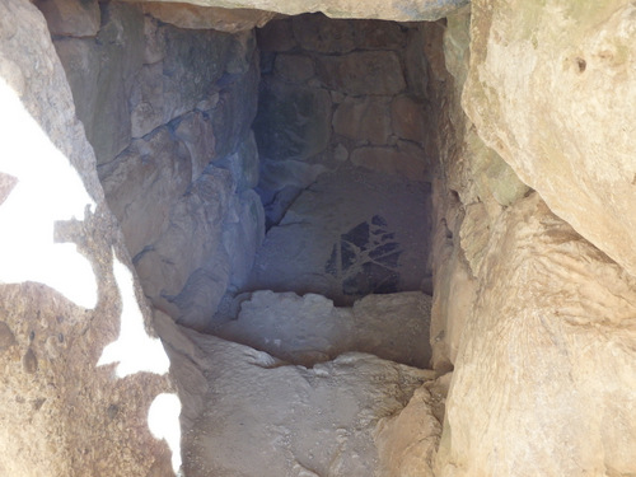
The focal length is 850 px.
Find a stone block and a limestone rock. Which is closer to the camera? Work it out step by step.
Stone block: pixel (146, 187), depth ~ 291.7 cm
Limestone rock: pixel (333, 327), depth ~ 348.2 cm
Comparison: 291.7 < 348.2
Closer to the camera: stone block
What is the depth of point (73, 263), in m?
2.15
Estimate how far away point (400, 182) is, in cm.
513.1
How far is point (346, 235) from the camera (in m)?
4.66
